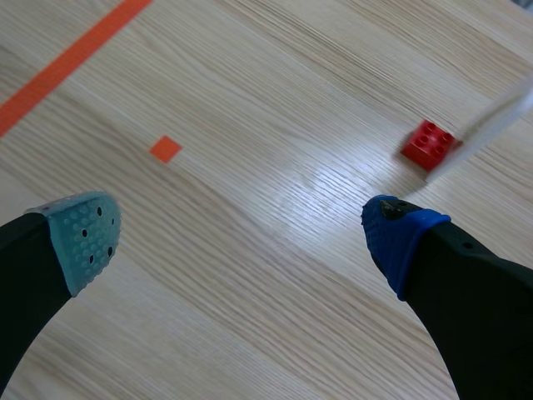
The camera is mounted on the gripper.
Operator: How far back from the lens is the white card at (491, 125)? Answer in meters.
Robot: Approximately 0.234 meters.
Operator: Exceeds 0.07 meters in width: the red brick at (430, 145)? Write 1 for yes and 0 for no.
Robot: 0
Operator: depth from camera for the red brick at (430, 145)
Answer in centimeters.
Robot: Approximately 30.0 centimeters.
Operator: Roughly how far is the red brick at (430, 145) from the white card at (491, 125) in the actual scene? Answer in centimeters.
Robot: Close to 6.7 centimeters.
